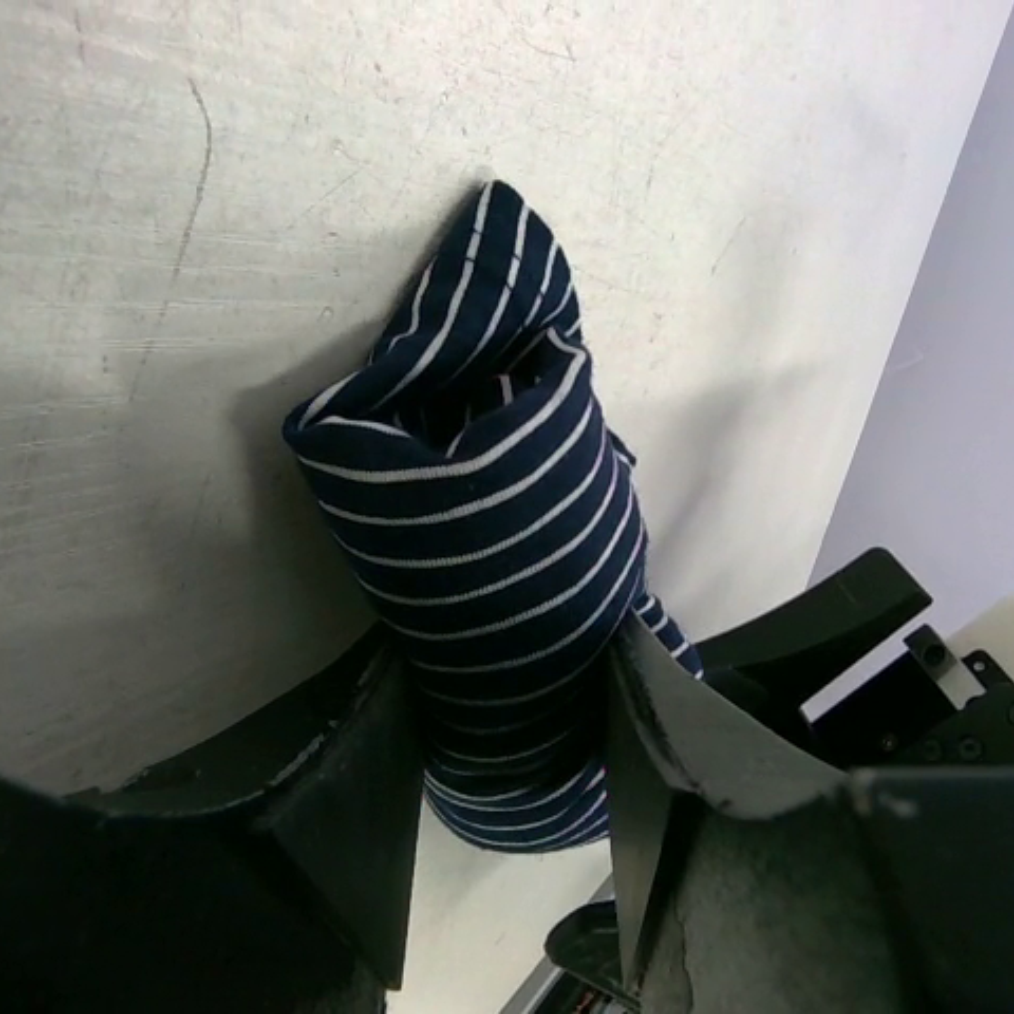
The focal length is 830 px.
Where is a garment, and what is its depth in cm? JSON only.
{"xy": [470, 470], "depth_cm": 9.9}
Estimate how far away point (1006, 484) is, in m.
0.61
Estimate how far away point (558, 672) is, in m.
0.12
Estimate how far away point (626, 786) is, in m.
0.10
